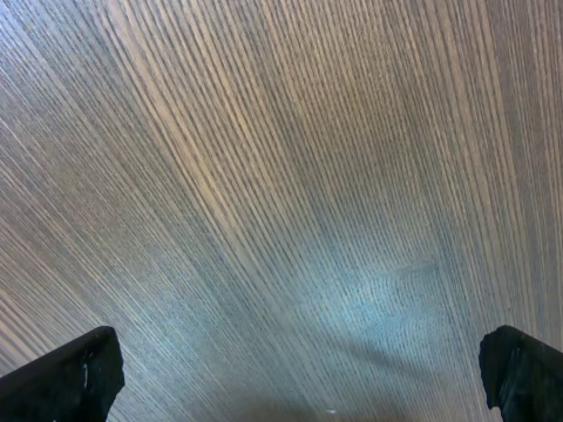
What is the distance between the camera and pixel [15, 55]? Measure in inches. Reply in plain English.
Relative to the camera, pixel [15, 55] sits at a depth of 5.9 in.

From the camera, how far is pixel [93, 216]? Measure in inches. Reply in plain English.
Seen from the camera, pixel [93, 216] lies at a depth of 7.2 in.

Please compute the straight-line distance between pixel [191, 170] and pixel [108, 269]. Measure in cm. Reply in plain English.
The 3D distance between pixel [191, 170] and pixel [108, 269] comes to 7.3 cm.

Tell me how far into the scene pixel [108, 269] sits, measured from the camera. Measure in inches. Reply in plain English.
The distance from the camera to pixel [108, 269] is 7.8 in.

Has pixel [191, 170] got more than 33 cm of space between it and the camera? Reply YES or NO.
NO

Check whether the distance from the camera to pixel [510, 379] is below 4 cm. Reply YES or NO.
NO

